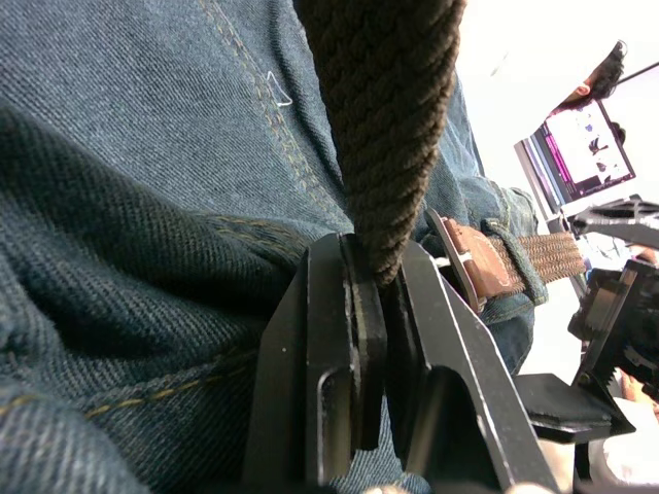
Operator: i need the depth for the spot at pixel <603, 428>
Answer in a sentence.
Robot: Relative to the camera, the spot at pixel <603, 428> sits at a depth of 6.5 inches.
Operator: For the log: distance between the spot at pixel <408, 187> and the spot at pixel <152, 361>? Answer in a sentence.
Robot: distance from the spot at pixel <408, 187> to the spot at pixel <152, 361> is roughly 2.0 inches
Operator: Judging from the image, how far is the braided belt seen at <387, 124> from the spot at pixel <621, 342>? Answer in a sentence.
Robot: A string stretched from the braided belt seen at <387, 124> to the spot at pixel <621, 342> would measure 7.1 inches.
